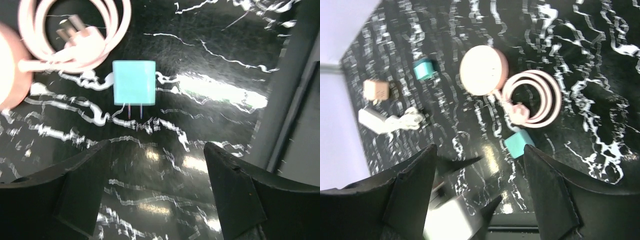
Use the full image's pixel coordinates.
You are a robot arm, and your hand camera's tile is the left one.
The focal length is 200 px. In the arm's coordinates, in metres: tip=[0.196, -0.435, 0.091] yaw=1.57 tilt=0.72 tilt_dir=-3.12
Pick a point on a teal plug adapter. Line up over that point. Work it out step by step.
Teal plug adapter: at (134, 82)
Going straight down, the gripper lands at: (160, 128)
Error right in the picture ≈ -0.025 m
Error up in the picture ≈ 0.050 m
Picture right, in the arm's axes = (cos(yaw), sin(yaw)) = (cos(1.57), sin(1.57)) = (0.001, 1.000)
Picture up, in the arm's axes = (-sin(yaw), cos(yaw)) = (-1.000, 0.001)
Move = error right × picture right + error up × picture up = -0.025 × (0.001, 1.000) + 0.050 × (-1.000, 0.001) = (-0.050, -0.025) m
New position = tip + move = (0.196, -0.435) + (-0.050, -0.025) = (0.146, -0.460) m
Distance to move = √((-0.050)² + (-0.025)²) = 0.056 m
Lined up to begin with (within 0.02 m)? 0.056 ≥ 0.02, so no
